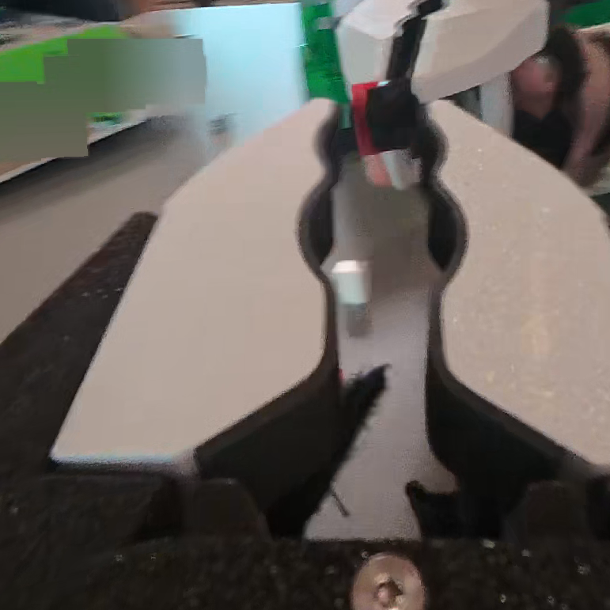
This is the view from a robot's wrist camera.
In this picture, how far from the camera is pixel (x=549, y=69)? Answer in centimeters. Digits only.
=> 17.8
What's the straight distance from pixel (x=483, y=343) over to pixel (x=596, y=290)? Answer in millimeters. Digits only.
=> 18
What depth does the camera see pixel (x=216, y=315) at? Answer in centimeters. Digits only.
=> 8.3
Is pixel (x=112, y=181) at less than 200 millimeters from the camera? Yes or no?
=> no
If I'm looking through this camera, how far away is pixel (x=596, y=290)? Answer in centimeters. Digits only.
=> 8.0
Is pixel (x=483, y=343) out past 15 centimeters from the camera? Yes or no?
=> no
